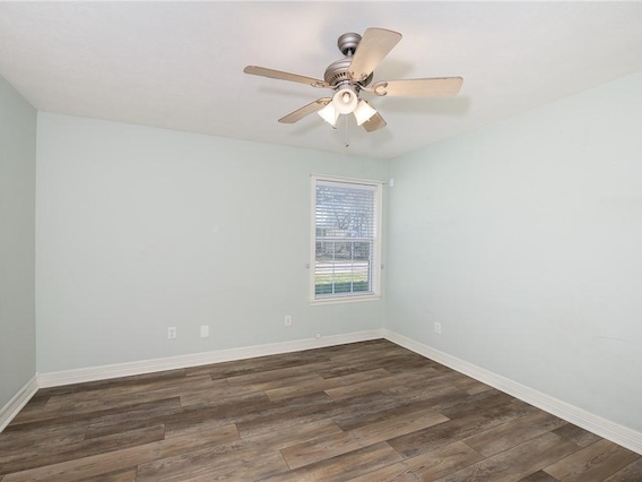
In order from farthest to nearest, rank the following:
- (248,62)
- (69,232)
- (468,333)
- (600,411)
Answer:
(468,333) > (69,232) > (600,411) > (248,62)

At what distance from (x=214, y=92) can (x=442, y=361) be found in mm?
3580

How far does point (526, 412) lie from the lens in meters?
2.65

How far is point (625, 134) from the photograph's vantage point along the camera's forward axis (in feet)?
7.47

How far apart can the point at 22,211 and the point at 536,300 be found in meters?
4.41

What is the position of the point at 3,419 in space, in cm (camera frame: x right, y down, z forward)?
(-232, 130, 214)

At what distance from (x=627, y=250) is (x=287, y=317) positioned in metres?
3.11

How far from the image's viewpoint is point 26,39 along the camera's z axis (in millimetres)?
1719

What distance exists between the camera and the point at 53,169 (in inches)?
109

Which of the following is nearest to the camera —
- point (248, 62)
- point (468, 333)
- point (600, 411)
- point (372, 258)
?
point (248, 62)

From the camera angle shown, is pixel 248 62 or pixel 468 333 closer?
pixel 248 62

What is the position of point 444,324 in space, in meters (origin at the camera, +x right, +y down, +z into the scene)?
(1.39, 0.95, 3.61)

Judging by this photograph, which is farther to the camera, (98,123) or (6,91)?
(98,123)

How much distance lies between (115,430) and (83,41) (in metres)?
2.58

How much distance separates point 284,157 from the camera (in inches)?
150

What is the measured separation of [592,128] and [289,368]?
3378mm

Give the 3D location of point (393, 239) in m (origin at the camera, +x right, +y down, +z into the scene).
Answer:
(1.00, -0.02, 4.40)

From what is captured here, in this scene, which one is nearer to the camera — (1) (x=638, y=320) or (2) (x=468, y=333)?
(1) (x=638, y=320)

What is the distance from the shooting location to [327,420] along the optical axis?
2423 mm

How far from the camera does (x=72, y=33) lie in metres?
1.68

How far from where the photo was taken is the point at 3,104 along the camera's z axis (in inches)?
84.8

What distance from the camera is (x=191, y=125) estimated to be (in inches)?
121

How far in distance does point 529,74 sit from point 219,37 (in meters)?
2.06
